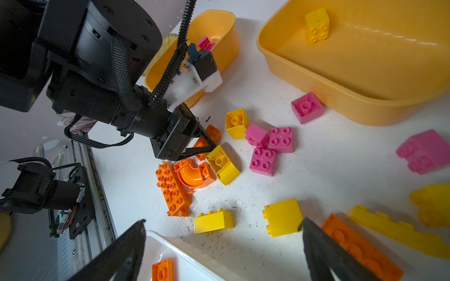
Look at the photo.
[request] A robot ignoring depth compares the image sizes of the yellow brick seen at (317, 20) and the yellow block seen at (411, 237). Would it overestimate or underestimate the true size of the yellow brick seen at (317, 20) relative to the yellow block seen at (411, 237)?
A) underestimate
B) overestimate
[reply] A)
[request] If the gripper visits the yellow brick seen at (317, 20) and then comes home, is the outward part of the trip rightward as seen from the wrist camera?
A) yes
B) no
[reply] A)
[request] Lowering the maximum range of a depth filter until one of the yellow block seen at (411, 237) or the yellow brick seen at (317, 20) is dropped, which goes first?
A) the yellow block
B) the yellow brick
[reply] B)
